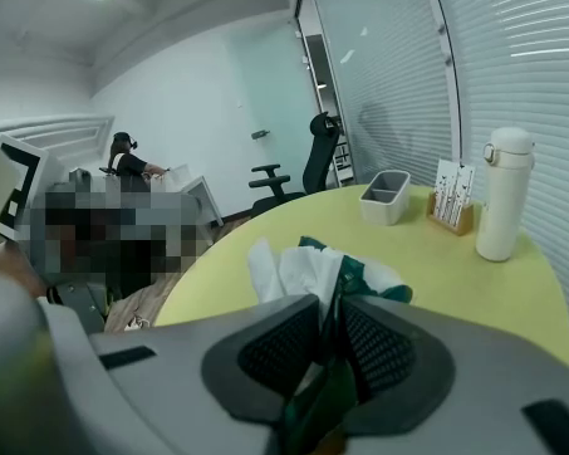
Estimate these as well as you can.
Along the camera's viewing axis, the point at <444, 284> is 0.2 m out.
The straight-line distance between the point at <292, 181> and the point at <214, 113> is 1.2 m.
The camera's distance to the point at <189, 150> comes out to 2.1 m.
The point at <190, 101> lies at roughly 1.8 m from the camera.
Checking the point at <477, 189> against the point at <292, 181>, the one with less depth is the point at <477, 189>.
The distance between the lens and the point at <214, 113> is 1.9 m.
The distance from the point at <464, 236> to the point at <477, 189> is 0.3 m.
